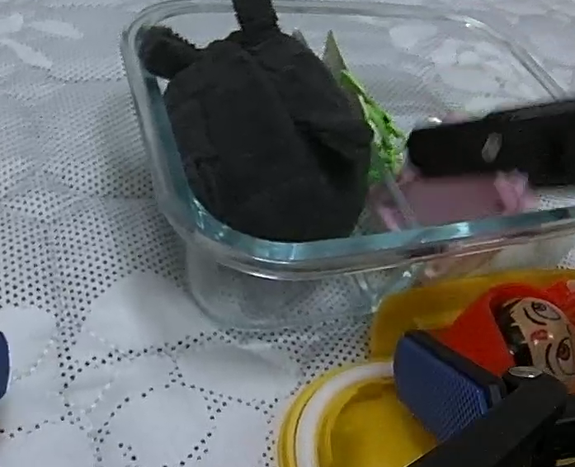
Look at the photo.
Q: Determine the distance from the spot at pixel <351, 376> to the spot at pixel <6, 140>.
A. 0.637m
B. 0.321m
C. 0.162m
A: C
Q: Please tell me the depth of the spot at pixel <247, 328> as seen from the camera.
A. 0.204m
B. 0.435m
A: A
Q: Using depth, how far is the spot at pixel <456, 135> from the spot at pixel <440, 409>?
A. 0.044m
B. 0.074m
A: B
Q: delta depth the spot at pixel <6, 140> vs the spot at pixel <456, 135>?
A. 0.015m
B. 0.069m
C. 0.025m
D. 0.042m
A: B
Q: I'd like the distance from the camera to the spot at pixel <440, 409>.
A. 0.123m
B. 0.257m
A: A
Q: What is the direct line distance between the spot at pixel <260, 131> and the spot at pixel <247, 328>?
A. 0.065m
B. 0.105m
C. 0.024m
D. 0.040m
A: A
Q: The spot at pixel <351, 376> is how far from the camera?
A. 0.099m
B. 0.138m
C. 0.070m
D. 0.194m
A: D
